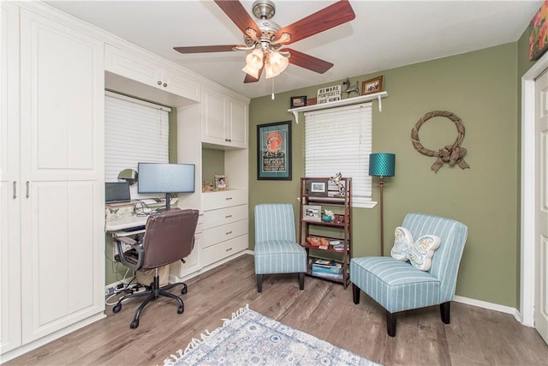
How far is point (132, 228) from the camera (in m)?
2.249
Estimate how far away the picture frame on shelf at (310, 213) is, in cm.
293.4
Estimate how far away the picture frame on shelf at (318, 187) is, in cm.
287.9
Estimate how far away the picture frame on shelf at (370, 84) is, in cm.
269.3
